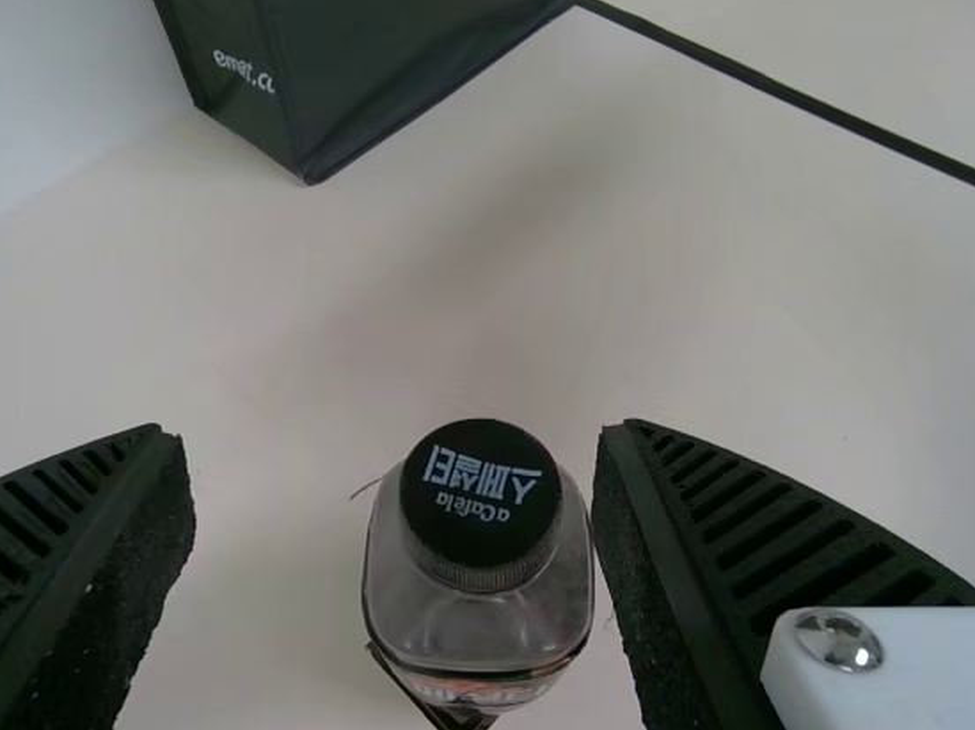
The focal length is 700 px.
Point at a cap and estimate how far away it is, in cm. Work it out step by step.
Location: (480, 480)
Endpoints: (480, 420), (480, 590)
Size in the image = 590 - 420 = 170 px
True size ≈ 4.0 cm
Depth = focal length × true size / size in the image = 700 × 4.0 / 170 = 16.5 cm
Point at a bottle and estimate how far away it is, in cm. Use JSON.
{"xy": [480, 542], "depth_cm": 15.6}
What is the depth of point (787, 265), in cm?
40.7
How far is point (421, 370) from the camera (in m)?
0.377
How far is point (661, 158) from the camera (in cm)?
45.8
